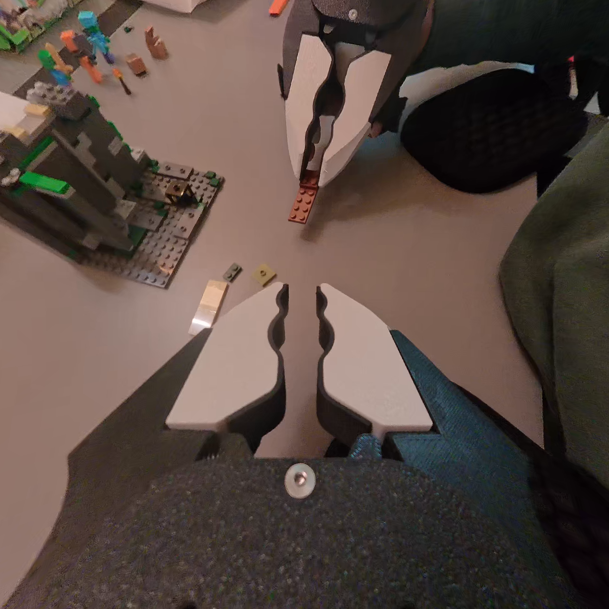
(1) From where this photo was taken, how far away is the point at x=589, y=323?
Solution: About 14.7cm
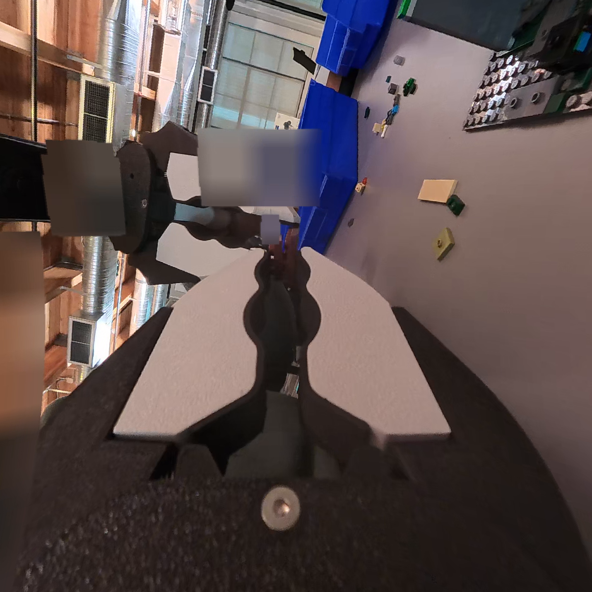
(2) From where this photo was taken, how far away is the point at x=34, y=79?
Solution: About 245.9cm
